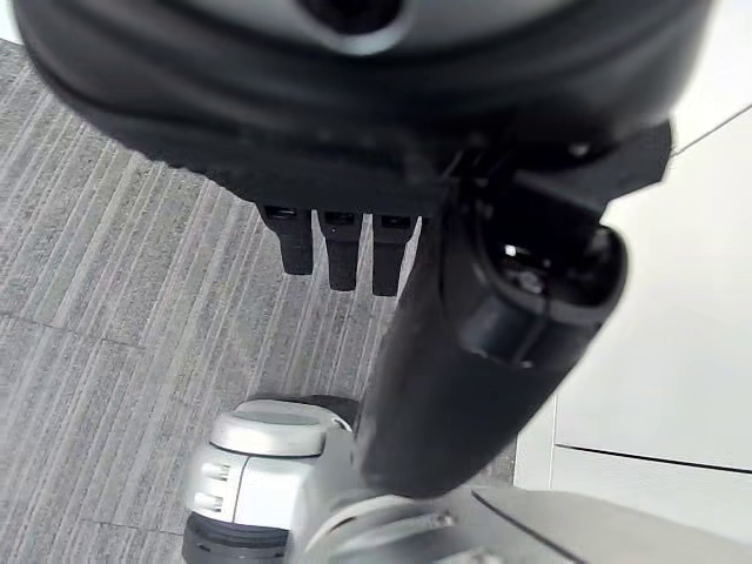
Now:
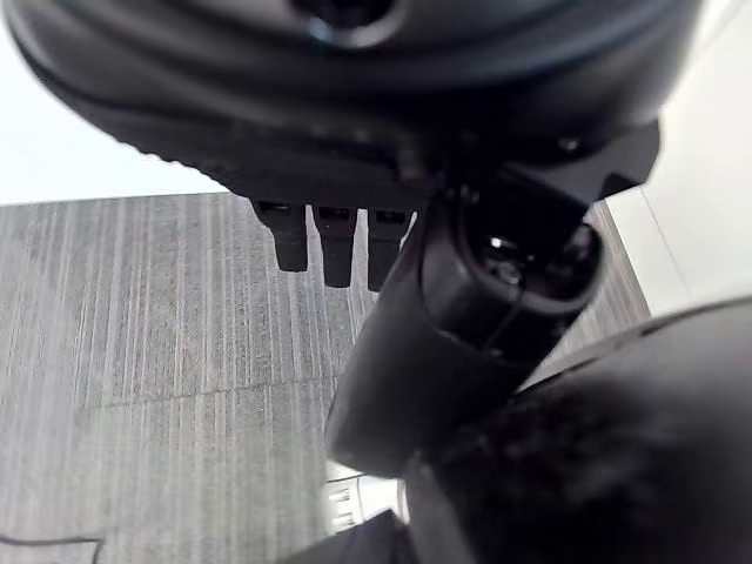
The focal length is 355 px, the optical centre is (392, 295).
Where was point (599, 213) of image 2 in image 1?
hidden
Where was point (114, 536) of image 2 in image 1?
out of view
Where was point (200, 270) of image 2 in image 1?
[9, 149]
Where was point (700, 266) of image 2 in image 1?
[584, 385]
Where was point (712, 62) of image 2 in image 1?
[699, 154]
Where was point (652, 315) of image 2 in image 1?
hidden
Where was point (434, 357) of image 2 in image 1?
on the gripper
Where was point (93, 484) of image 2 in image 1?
out of view
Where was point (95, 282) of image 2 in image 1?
out of view
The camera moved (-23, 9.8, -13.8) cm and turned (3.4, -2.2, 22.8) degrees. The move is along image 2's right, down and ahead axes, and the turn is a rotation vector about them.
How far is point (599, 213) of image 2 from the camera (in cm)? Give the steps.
In image 1: hidden, so can't triangulate
Depth by eye ≈ 89.4 cm
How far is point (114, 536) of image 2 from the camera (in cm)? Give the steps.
In image 1: out of view, so can't triangulate
Depth by eye ≈ 54.0 cm
